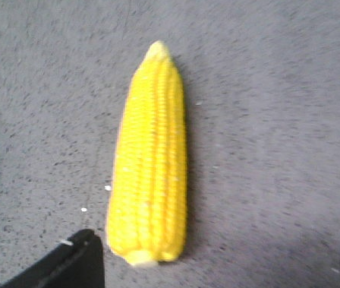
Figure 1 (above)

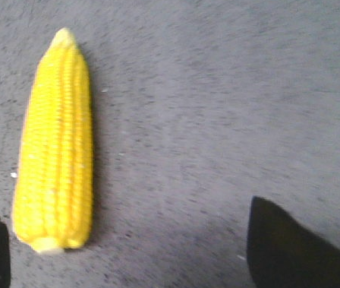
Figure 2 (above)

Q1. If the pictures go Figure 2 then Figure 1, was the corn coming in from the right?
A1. no

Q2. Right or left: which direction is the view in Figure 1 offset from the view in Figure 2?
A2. left

